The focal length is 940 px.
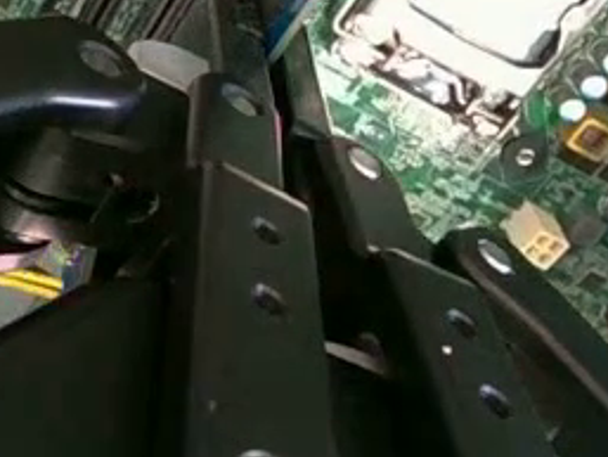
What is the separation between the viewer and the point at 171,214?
102 millimetres

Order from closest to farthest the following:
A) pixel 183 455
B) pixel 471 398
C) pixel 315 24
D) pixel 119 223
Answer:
1. pixel 183 455
2. pixel 471 398
3. pixel 119 223
4. pixel 315 24

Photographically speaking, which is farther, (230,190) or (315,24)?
(315,24)

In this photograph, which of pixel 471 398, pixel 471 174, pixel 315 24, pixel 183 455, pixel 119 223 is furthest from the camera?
pixel 471 174

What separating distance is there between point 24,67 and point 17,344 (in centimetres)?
3.9

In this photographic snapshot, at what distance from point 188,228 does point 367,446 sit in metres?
0.03

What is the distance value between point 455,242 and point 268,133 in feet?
0.09

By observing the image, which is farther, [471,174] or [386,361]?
[471,174]

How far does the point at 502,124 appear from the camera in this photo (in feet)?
0.77

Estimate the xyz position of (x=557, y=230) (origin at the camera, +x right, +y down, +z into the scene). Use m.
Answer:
(0.063, 0.000, 0.249)

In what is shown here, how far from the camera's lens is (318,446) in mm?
76

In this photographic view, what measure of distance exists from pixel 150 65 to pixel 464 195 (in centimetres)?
13.2

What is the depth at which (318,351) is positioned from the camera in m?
0.09

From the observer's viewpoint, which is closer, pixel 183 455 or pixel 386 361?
pixel 183 455

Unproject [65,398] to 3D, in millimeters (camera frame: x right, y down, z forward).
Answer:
(-19, 14, 76)

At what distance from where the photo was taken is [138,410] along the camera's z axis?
0.258 ft

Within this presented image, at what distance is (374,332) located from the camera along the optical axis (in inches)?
4.11

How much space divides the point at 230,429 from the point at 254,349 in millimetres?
11

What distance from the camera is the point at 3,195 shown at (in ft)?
0.35

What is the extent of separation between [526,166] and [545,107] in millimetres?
18

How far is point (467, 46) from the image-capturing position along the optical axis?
217mm

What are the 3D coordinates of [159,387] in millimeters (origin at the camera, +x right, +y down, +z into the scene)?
(-12, 13, 82)

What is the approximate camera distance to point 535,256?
248 millimetres
